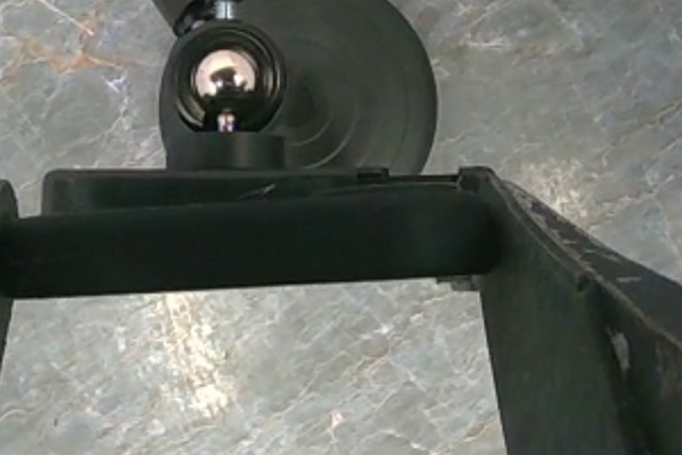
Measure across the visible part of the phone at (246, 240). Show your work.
Actual span ≈ 1.2 cm
Edge pixels: (245, 199), (249, 288)
Apparent span = √((249 - 245)² + (288 - 199)²) = 89 px
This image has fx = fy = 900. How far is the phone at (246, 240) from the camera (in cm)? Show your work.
Distance from the camera = focal length · actual span / apparent span = 900 · 1.2 / 89 = 12.1 cm
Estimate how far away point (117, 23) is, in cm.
38.2
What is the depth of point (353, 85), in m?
0.347
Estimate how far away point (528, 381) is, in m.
0.119
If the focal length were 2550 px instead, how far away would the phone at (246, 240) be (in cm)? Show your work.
Distance from the camera = focal length · actual span / apparent span = 2550 · 1.2 / 89 = 34.4 cm
